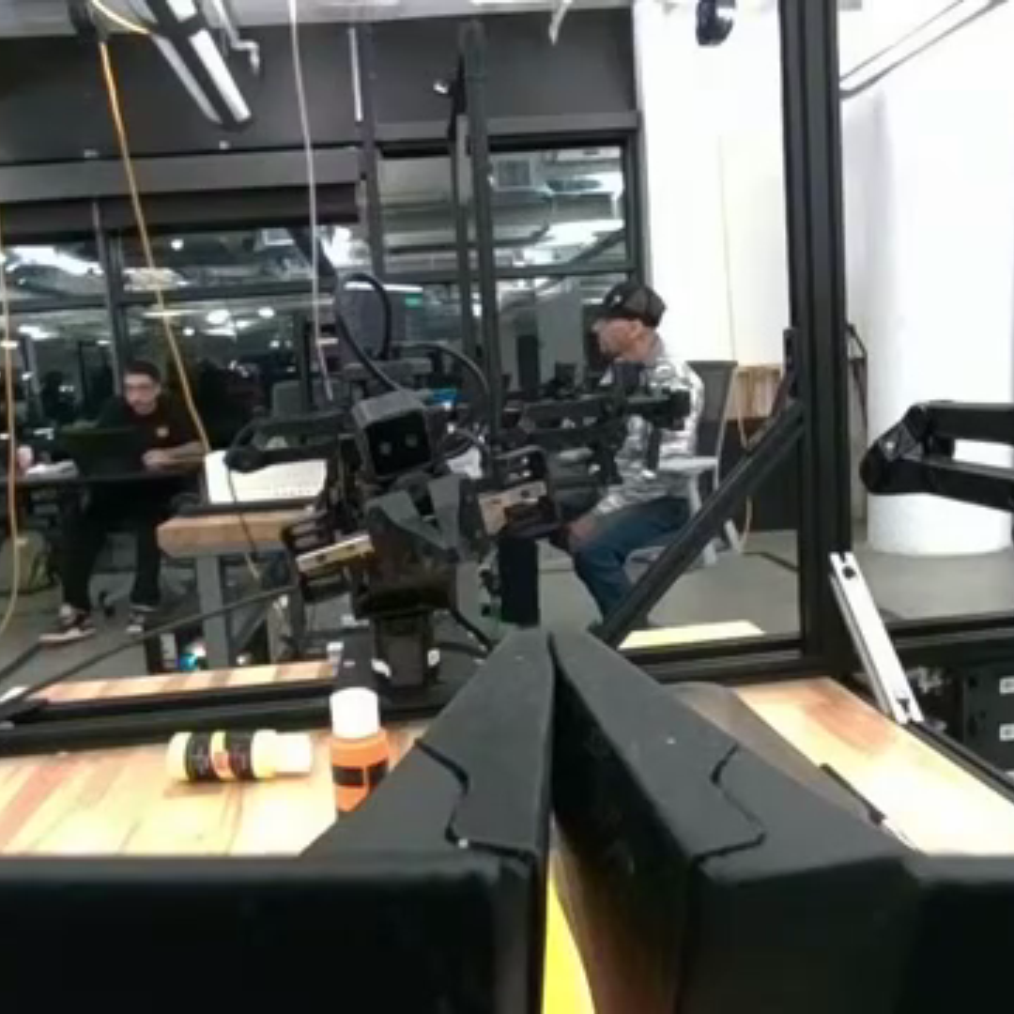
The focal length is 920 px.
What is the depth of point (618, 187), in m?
4.455
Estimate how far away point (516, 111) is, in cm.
428.0
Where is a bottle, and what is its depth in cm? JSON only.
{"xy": [263, 756], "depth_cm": 67.1}
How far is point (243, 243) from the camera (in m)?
4.416
